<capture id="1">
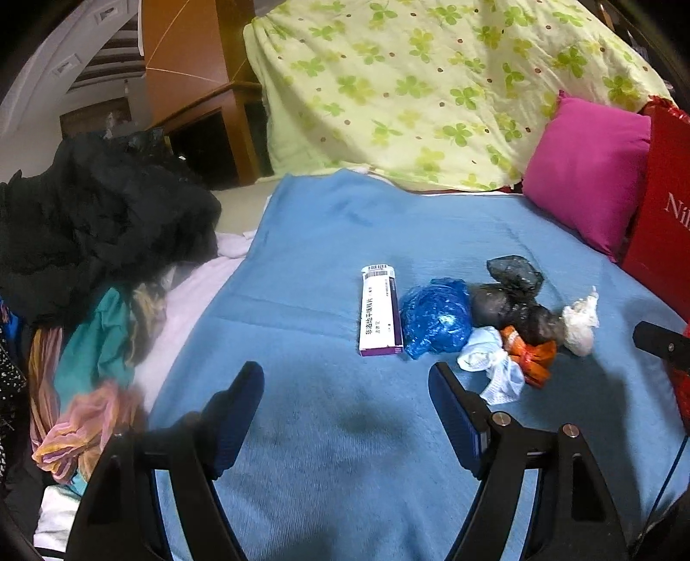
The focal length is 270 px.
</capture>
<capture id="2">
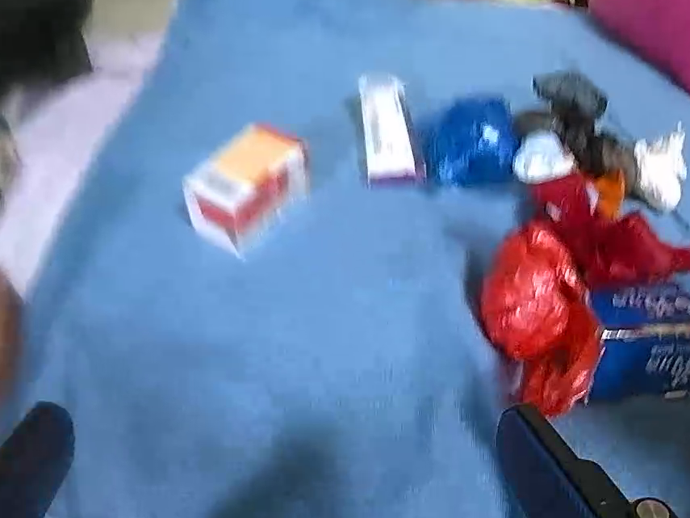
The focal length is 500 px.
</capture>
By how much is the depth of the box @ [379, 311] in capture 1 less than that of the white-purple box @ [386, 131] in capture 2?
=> 9.2cm.
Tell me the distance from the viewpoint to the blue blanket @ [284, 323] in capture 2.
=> 29.5cm.
